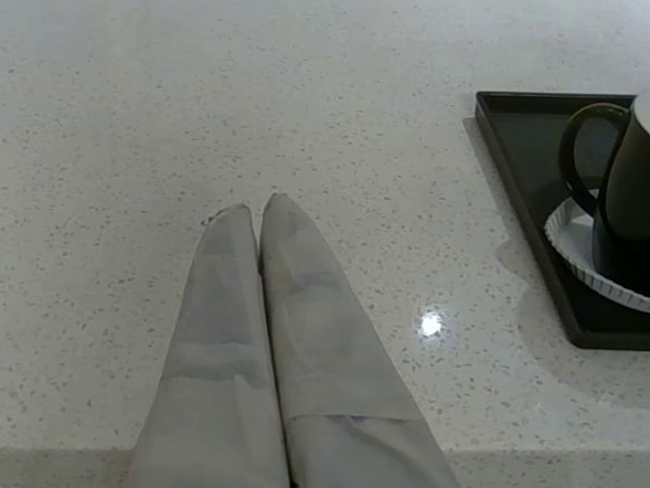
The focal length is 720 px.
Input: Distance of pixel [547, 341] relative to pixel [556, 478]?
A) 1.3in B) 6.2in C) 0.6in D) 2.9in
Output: D) 2.9in
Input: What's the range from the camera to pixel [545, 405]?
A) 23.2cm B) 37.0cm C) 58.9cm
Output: B) 37.0cm
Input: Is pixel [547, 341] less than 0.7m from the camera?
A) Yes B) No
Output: A) Yes
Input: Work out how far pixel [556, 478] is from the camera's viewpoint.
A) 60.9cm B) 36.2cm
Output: B) 36.2cm
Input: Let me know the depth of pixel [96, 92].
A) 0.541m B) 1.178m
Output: A) 0.541m
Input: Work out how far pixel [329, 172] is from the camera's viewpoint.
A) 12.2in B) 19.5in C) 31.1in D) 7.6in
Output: B) 19.5in
